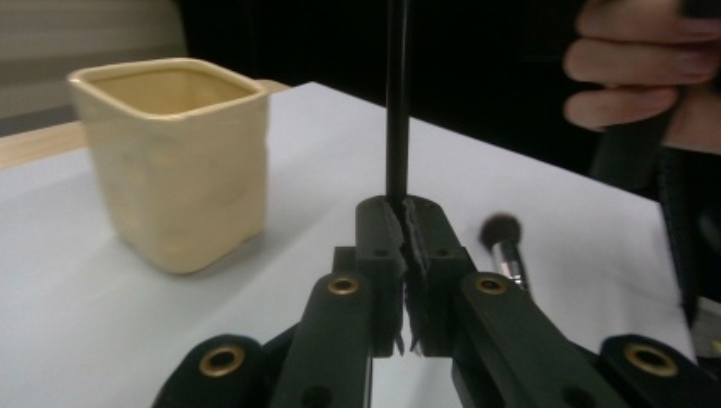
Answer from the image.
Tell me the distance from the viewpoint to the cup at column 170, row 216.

0.201 m.

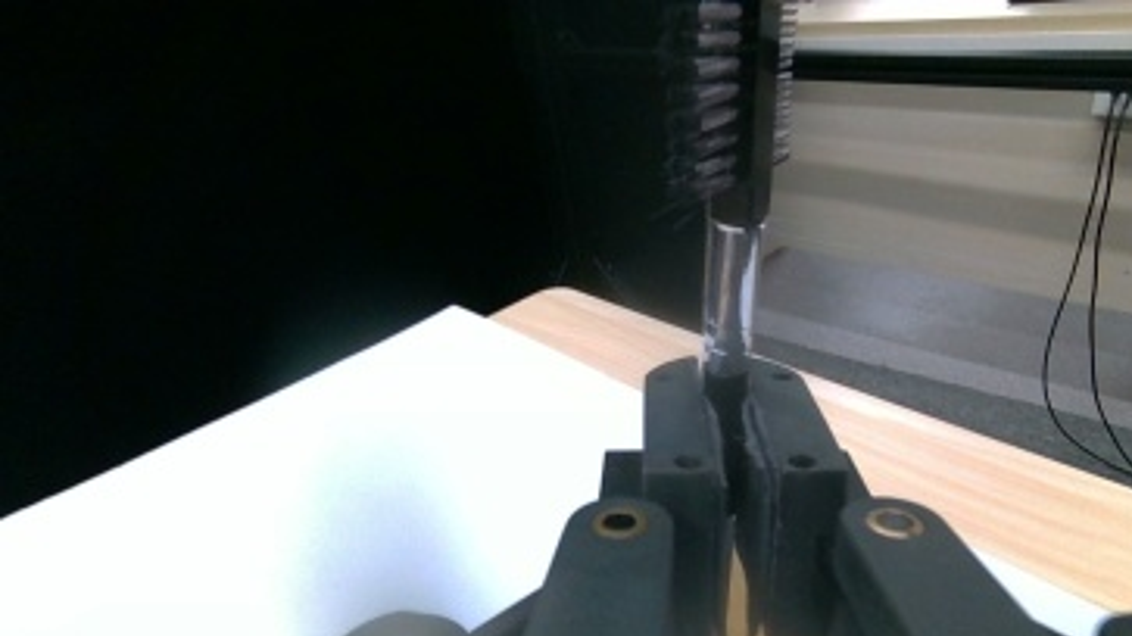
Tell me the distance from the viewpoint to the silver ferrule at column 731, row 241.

0.089 m.

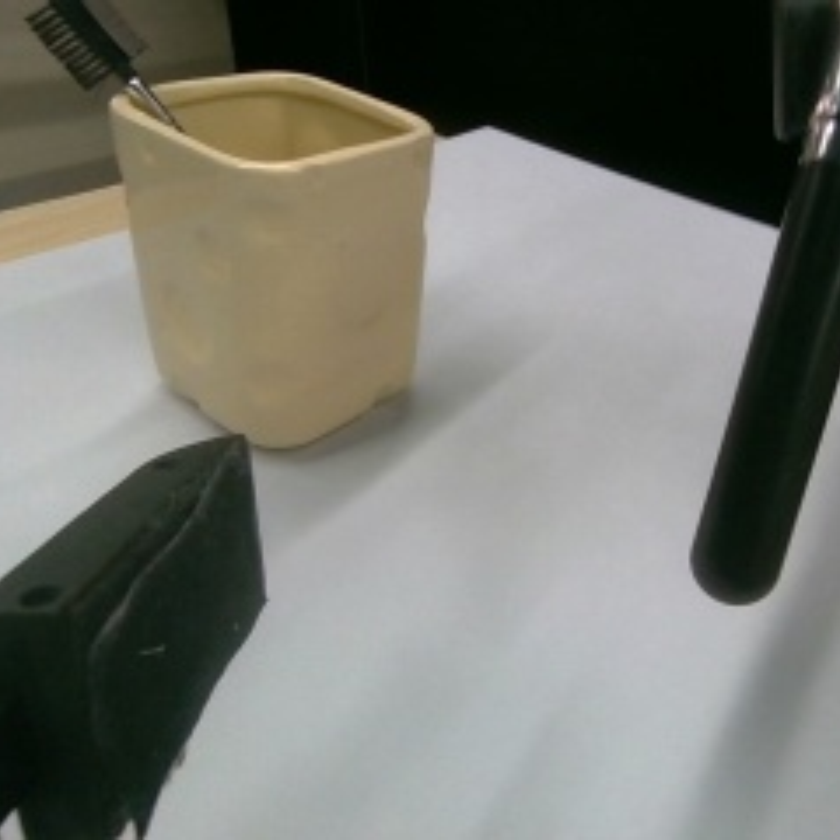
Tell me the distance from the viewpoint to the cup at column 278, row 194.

0.215 m.

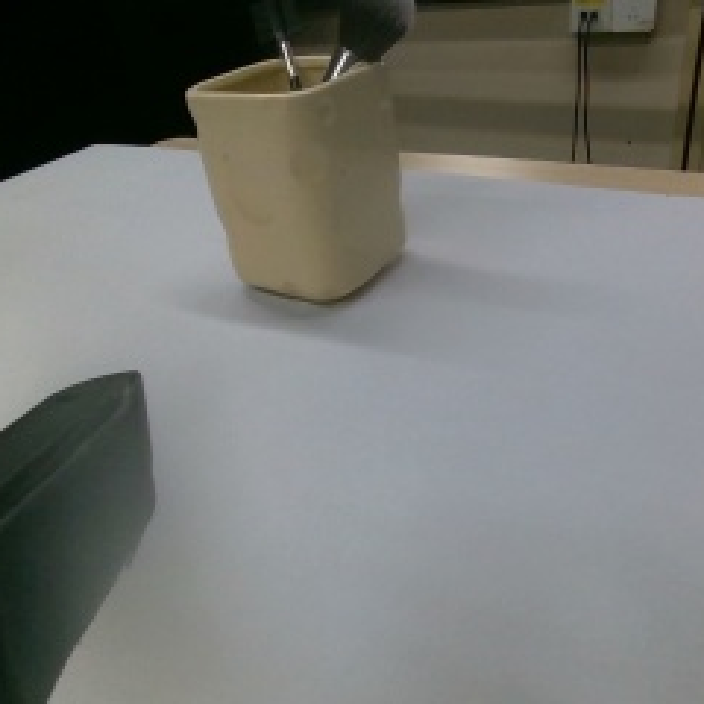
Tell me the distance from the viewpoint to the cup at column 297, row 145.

0.284 m.

